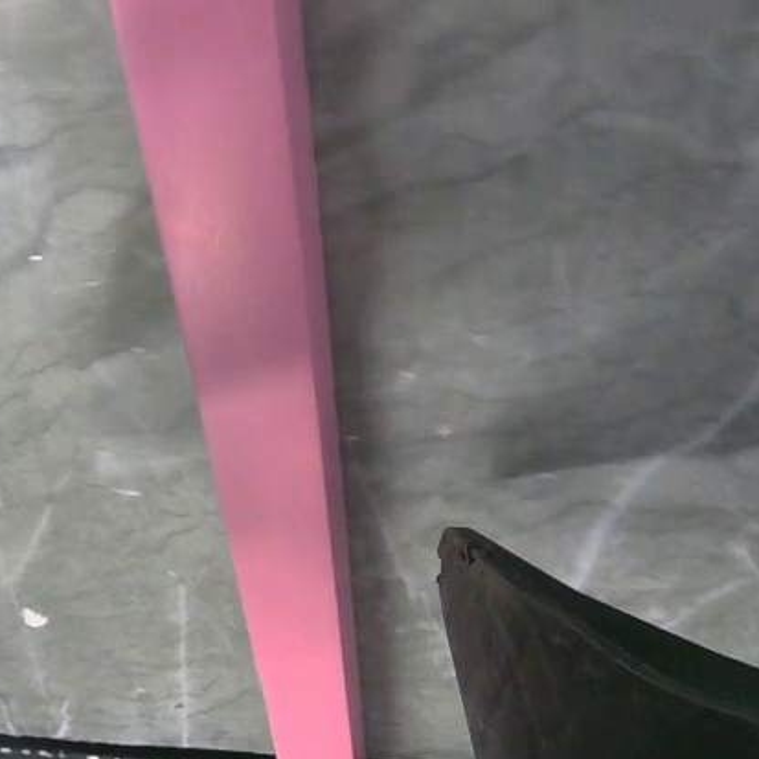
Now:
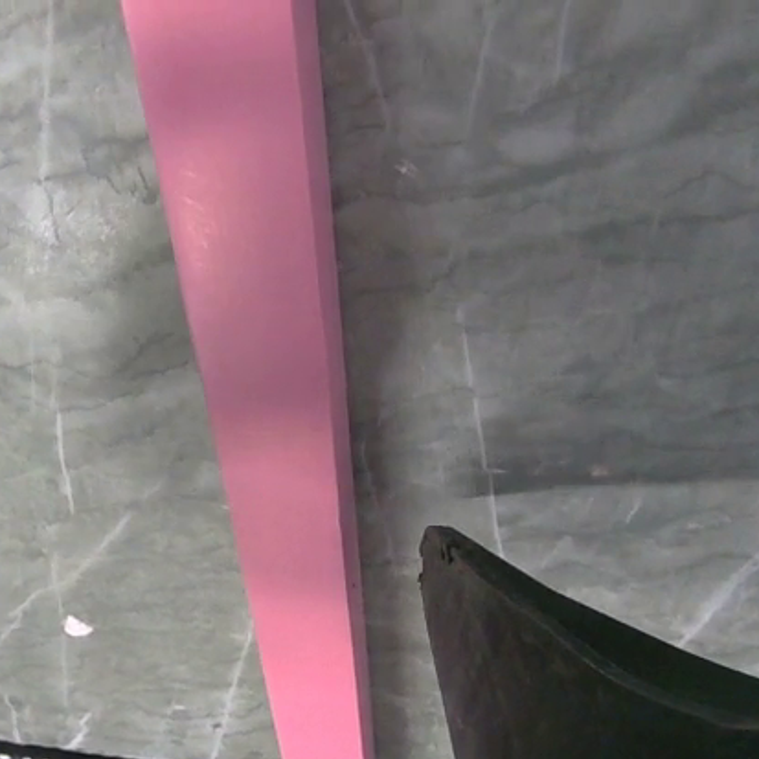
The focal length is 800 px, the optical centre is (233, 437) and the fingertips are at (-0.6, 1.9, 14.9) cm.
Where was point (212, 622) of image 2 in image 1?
[148, 604]
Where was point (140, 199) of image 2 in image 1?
out of view
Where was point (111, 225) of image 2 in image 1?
out of view
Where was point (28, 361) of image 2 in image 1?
out of view
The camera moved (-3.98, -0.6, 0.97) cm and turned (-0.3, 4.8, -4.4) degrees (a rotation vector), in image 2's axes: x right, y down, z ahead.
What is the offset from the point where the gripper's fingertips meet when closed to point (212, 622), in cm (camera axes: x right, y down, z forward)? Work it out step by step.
In image 1: (148, 604)
Lens distortion: small
Without the rotation = (148, 604) rotated by (0.3, -4.8, 4.4) degrees = (67, 592)
Shift in x = 67 - 212 = -145 px
Pixels from centre = 67 - 233 = -166 px
Depth = (focal length × move right - pixels from centre × move ahead) / shift = (800 × (-3.98) - (-166) × 0.97) / (-145) = (-3184 - (-161.02)) / (-145) = -3022.98 / (-145) = 20.8 cm
Right of the camera = (x - centre x) × depth / focal length = (212 - 233) × 20.8 / 800 = -0.5 cm
Down from the camera = (y - centre y) × depth / focal length = (622 - 437) × 20.8 / 800 = 4.8 cm
Offset = (right, down, depth) - fingertips = (-0.5, 4.8, 20.8) - (-0.6, 1.9, 14.9) = (0.1, 2.9, 5.9) cm
Between the fingers? no
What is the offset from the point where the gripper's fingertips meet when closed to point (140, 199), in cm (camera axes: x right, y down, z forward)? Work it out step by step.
In image 1: out of view, so can't triangulate
Depth by eye ≈ 13.3 cm
Right of the camera = (x - centre x) × depth / focal length = (140 - 233) × 13.3 / 800 = -1.5 cm
Down from the camera = (y - centre y) × depth / focal length = (199 - 437) × 13.3 / 800 = -4.0 cm
Offset = (right, down, depth) - fingertips = (-1.5, -4.0, 13.3) - (-0.6, 1.9, 14.9) = (-0.9, -5.9, -1.6) cm
Between the fingers? no
